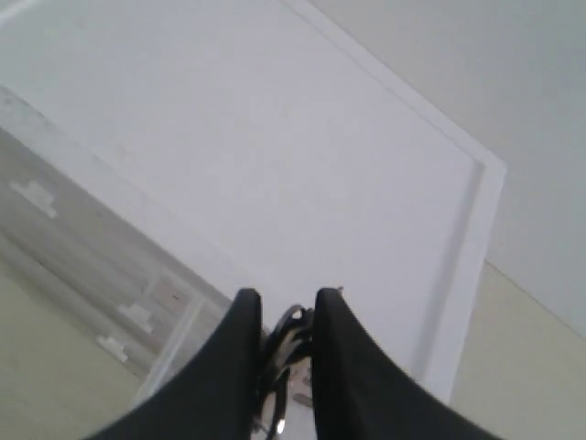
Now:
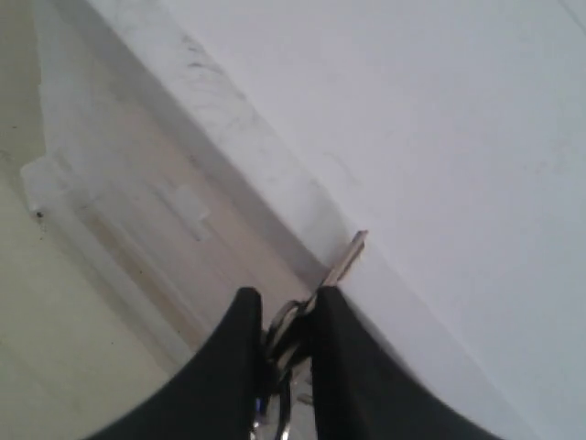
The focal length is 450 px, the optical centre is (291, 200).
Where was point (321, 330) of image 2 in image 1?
on the gripper
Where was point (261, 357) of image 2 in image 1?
on the gripper
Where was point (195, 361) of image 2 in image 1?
on the gripper
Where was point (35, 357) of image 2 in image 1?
out of view
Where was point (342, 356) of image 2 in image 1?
on the gripper
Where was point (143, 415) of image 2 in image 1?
on the gripper
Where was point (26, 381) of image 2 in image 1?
out of view
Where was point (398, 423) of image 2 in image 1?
on the gripper
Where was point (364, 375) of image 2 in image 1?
on the gripper
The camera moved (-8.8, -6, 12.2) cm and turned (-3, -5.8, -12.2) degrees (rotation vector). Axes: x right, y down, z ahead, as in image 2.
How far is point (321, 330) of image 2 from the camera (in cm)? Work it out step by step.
In image 1: it moves with the camera, so can't triangulate
Depth ~ 9.7 cm
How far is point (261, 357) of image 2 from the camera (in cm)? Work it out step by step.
In image 1: it moves with the camera, so can't triangulate
Depth ~ 10.6 cm
